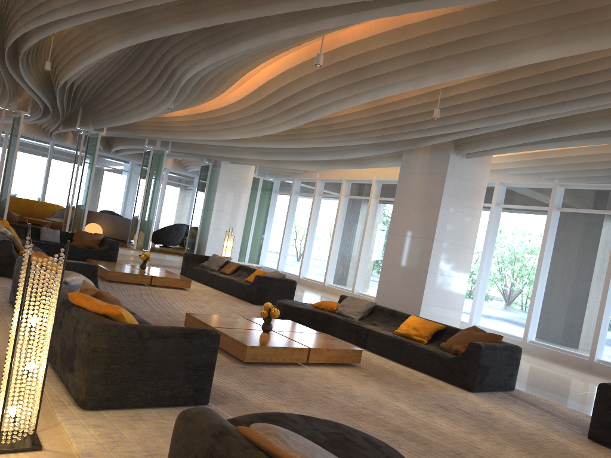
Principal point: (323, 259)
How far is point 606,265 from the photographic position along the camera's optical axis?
9.98 m

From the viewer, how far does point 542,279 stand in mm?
10844

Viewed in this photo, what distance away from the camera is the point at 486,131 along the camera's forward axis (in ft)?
26.1

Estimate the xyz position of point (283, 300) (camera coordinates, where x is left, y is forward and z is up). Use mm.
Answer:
(700, 9102, -701)

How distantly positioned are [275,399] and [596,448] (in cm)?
295

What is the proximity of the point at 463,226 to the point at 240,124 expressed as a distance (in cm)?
532

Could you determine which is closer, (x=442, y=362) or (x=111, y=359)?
(x=111, y=359)

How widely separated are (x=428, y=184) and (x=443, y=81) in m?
4.11

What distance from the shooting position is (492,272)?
39.0ft

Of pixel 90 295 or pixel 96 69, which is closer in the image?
pixel 90 295

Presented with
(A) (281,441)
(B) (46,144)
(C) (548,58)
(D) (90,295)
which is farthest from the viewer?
(B) (46,144)

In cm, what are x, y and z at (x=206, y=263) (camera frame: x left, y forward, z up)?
(286, 1287, -9)

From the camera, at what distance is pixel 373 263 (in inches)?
590

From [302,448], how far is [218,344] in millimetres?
1859

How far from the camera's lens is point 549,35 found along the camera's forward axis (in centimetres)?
494

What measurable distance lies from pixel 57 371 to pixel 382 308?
5353mm

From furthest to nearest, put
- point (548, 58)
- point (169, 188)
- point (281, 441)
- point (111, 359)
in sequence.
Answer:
point (169, 188)
point (548, 58)
point (111, 359)
point (281, 441)

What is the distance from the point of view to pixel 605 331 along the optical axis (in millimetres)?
9819

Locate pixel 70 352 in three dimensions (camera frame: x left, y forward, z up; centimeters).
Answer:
(181, 378, -67)

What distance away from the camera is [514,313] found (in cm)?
1134

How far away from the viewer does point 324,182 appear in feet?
56.9

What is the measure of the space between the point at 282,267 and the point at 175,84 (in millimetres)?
9489
